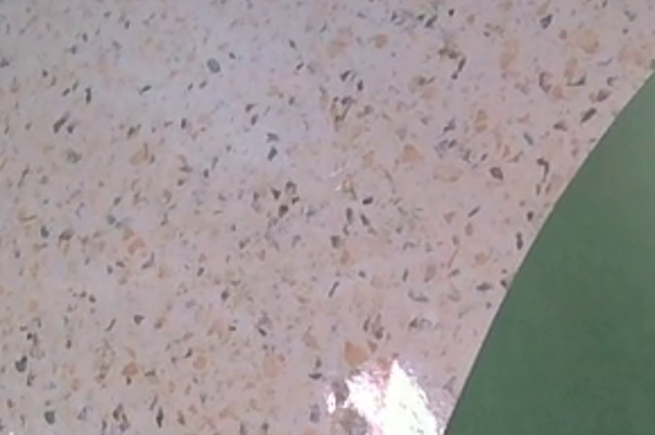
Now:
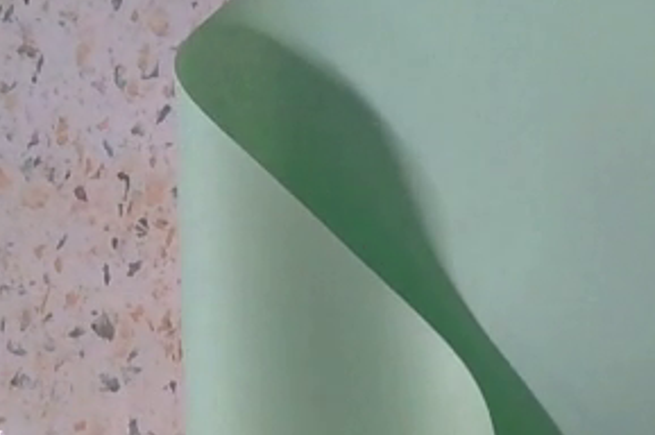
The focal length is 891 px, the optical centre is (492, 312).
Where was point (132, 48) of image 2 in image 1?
[559, 60]
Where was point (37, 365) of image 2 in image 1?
[439, 312]
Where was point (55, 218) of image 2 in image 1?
[468, 191]
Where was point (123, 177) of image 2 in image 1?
[542, 163]
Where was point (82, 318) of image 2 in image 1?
[491, 275]
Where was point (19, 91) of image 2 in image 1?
[437, 85]
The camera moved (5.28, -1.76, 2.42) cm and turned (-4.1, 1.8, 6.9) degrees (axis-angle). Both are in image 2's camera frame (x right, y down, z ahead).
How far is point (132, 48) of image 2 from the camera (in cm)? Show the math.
Same point in image 1: (559, 60)
Lens distortion: small
Corrected for the turn = (559, 60) rotated by (4.1, -1.8, -6.9) degrees = (497, -15)
Parallax in x = 497 - 132 = 365 px
Pixels from centre = 497 - 492 = 5 px
Depth = (focal length × move right - pixels from centre × move ahead) / parallax = (891 × 5.28 - 5 × 2.42) / 365 = (4704.48 - 12.1) / 365 = 4692.38 / 365 = 12.9 cm
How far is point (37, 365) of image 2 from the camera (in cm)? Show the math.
Same point in image 1: (439, 312)
Lens distortion: small
Corrected for the turn = (439, 312) rotated by (4.1, -1.8, -6.9) degrees = (407, 256)
Parallax in x = 407 - 37 = 370 px
Pixels from centre = 407 - 492 = -85 px
Depth = (focal length × move right - pixels from centre × move ahead) / parallax = (891 × 5.28 - (-85) × 2.42) / 370 = (4704.48 - (-205.7)) / 370 = 4910.18 / 370 = 13.3 cm
